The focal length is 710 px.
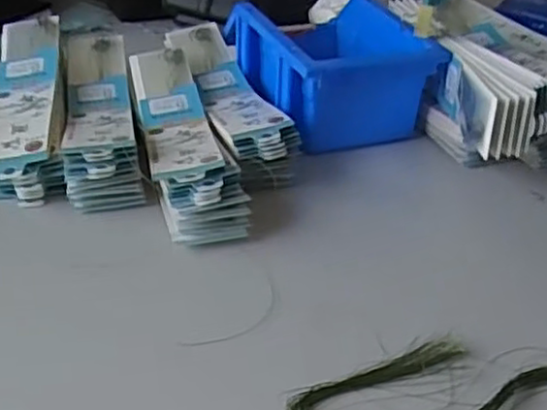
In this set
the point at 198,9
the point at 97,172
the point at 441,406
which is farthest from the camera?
the point at 198,9

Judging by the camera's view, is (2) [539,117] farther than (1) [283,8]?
No

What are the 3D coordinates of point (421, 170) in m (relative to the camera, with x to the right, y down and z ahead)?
(0.115, -0.027, 0.546)

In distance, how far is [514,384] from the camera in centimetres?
35.8

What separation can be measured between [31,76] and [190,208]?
192 millimetres

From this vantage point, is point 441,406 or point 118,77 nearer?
point 441,406

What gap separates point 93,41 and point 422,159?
0.286 m

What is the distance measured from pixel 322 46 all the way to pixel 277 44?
0.140 metres

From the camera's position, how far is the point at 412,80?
1.785 ft

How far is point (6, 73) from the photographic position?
0.553 m

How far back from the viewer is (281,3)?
0.768 meters

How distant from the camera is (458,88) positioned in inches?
21.06

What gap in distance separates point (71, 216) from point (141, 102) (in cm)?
12.3

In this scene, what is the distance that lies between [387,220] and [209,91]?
7.19 inches

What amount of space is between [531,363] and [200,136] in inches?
10.55

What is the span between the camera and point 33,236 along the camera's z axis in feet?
1.495

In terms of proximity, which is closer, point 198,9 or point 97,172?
point 97,172

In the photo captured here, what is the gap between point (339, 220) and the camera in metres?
0.491

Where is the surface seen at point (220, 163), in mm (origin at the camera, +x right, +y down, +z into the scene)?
(-33, -26, 454)

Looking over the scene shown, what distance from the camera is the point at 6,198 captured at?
1.574 ft

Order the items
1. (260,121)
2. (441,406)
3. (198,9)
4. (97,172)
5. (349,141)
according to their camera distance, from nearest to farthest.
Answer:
(441,406) → (97,172) → (260,121) → (349,141) → (198,9)

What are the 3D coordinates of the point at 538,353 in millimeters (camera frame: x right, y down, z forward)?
(148, 83, 384)

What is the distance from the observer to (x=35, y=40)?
22.90 inches
